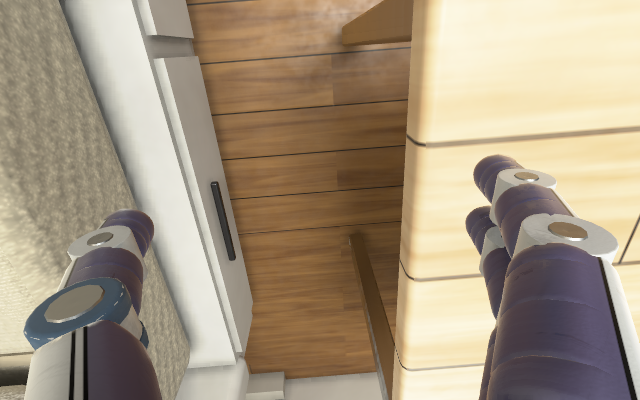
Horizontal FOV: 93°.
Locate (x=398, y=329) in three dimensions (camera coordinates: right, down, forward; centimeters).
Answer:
(8.2, 13.6, 32.1)

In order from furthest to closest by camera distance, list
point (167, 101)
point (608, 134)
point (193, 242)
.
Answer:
1. point (193, 242)
2. point (167, 101)
3. point (608, 134)

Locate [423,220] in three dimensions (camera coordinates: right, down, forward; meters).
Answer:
(0.081, 0.016, 0.239)

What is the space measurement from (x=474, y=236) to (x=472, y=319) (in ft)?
0.686

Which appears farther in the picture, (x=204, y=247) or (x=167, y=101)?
(x=204, y=247)

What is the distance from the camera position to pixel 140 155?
65.5 centimetres

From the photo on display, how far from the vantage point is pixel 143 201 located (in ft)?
2.305

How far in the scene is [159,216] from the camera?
2.365 ft

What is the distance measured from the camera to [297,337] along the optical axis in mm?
1344

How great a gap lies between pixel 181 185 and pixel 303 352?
1.033 metres

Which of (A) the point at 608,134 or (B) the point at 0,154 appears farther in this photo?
(B) the point at 0,154

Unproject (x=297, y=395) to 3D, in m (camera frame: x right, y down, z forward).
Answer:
(-0.102, 0.890, 1.396)

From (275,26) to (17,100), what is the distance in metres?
0.596

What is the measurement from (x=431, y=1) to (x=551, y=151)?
0.134m

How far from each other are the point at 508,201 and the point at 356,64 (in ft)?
2.852

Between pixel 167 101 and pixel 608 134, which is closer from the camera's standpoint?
pixel 608 134

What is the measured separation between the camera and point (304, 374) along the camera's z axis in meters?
1.456

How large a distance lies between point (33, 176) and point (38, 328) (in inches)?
19.78

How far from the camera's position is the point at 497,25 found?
7.14 inches

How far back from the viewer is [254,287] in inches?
47.67

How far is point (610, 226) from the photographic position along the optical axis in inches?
9.77

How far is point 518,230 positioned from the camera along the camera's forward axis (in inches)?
3.10

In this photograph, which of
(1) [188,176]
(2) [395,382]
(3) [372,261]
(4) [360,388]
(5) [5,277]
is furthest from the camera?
(4) [360,388]
